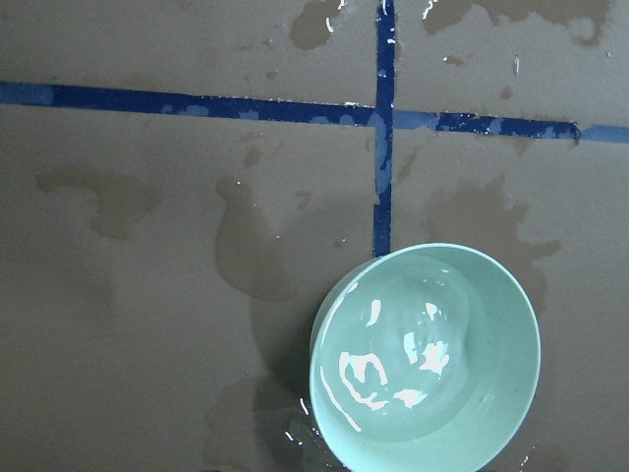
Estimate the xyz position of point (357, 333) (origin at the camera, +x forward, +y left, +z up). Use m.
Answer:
(0.242, -0.022, -0.050)

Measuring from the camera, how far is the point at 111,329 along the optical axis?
0.22 metres

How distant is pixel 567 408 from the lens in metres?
0.29

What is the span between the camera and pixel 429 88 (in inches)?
9.80

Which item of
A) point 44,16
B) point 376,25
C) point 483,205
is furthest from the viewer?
point 483,205

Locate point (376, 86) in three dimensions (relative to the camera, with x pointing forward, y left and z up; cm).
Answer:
(24.1, -3.3, 8.0)

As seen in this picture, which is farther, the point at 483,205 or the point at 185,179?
the point at 483,205

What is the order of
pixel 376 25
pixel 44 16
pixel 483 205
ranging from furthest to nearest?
pixel 483 205 > pixel 376 25 > pixel 44 16

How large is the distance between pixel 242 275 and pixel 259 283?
0.01 metres

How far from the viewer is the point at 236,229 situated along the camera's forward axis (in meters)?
0.23

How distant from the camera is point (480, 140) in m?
0.26

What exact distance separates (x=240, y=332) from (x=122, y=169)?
9.8 cm

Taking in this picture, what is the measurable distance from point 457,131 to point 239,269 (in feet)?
0.47

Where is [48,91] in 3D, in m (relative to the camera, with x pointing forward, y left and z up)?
(0.202, 0.118, 0.065)

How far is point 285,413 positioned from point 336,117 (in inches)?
6.25

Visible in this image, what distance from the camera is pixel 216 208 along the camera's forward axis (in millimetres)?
226

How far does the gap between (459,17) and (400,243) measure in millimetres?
128

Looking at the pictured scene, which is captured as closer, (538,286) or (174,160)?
(174,160)

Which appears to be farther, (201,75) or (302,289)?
(302,289)

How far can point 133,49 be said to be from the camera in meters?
0.21

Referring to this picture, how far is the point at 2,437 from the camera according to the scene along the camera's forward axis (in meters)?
0.21

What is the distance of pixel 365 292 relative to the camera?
0.24 m

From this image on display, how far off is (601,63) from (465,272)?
6.42 inches
